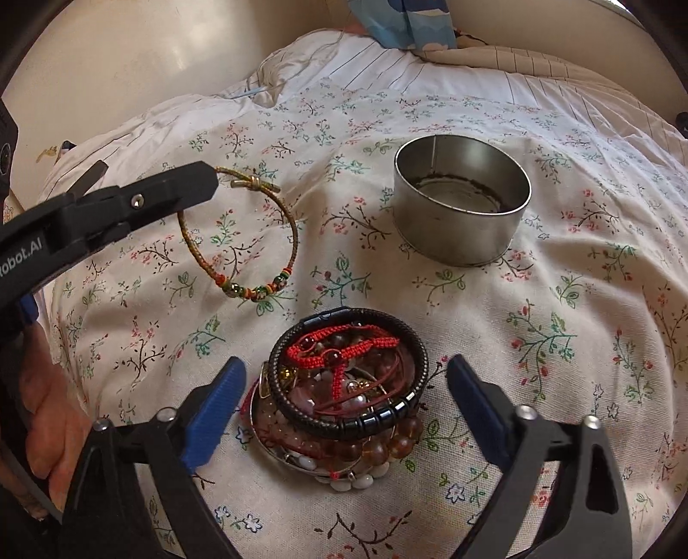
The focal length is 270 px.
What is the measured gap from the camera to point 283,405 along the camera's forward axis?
0.101 m

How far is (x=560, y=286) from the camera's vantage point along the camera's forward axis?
0.448 ft

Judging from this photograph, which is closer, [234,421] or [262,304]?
[234,421]

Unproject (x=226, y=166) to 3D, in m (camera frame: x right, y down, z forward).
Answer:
(-0.168, -0.173, 0.320)

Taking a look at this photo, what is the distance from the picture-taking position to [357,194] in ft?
0.675

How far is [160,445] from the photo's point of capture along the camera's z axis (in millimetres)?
50

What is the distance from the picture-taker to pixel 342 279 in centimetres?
16.6

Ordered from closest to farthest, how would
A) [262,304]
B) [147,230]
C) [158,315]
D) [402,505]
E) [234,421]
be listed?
[402,505] → [234,421] → [262,304] → [158,315] → [147,230]

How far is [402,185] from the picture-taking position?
15.6 centimetres

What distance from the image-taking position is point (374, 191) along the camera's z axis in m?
0.211

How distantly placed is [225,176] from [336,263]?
0.216 m

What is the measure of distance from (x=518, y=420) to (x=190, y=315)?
0.694 feet

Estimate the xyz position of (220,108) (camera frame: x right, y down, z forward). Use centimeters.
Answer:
(-25.4, -36.8, 40.2)

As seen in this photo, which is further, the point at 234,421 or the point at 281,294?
the point at 281,294

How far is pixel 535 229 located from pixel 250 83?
81.9 cm

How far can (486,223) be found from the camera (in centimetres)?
13.2

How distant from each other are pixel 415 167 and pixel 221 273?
0.559 feet
